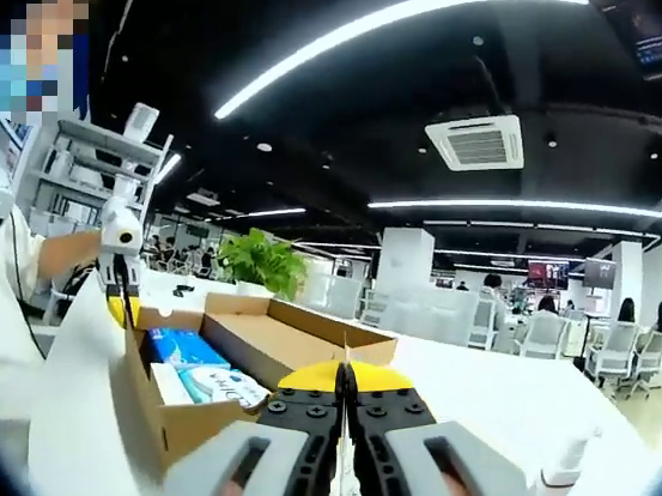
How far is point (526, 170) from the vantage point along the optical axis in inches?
97.70

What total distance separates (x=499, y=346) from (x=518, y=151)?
83.21 inches

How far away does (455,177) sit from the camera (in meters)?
3.24

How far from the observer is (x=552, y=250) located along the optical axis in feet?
13.70

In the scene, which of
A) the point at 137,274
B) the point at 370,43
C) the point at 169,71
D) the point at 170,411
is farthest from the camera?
the point at 169,71

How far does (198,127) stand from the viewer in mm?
3110

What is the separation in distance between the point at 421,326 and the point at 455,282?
14.471 feet

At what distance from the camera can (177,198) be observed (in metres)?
4.76

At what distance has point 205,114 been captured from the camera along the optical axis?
281.4 cm

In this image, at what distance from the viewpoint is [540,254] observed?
4.26 m

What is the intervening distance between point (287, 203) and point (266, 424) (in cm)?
515.9

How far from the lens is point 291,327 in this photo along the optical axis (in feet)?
1.49

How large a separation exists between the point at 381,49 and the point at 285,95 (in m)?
1.23

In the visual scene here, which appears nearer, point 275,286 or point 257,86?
point 275,286

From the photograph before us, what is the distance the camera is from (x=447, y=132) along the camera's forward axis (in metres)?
2.12

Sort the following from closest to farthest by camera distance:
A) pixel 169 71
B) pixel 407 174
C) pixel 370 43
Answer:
pixel 370 43, pixel 169 71, pixel 407 174

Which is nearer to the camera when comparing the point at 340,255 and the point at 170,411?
the point at 170,411

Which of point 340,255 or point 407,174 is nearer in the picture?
point 407,174

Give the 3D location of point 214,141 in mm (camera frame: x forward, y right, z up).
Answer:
(3482, -1867, 1697)

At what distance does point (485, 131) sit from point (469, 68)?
2.092 feet

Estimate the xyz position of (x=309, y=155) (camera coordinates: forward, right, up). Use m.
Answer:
(3.596, -0.325, 1.390)

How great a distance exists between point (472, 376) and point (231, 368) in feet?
1.84

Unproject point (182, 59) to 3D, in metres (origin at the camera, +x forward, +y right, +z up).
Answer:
(1.802, -1.635, 2.055)
